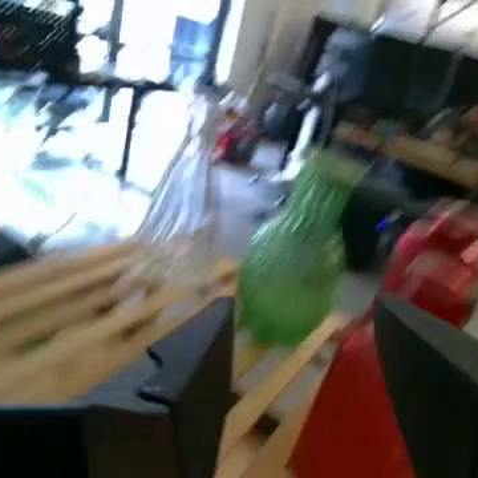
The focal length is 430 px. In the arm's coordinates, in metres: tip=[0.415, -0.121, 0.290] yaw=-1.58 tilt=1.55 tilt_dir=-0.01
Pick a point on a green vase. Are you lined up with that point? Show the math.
Green vase: at (291, 270)
Going straight down, the gripper lands: below the image
Offset right in the image: about 0.020 m
Offset up in the image: about 0.154 m
Image right, in the arm's axes = (cos(yaw), sin(yaw)) = (cos(-1.58), sin(-1.58)) = (-0.009, -1.000)
Image up, in the arm's axes = (-sin(yaw), cos(yaw)) = (1.000, -0.009)
Move = offset right * image right + offset up * image up = 0.020 * (-0.009, -1.000) + 0.154 * (1.000, -0.009) = (0.154, -0.021) m
Goal = tip + move = (0.415, -0.121) + (0.154, -0.021) = (0.569, -0.142) m
Length of the move = sqrt(0.154^2 + (-0.021)^2) = 0.155 m
Lined up (within 0.02 m)? 0.155 >= 0.02, so no
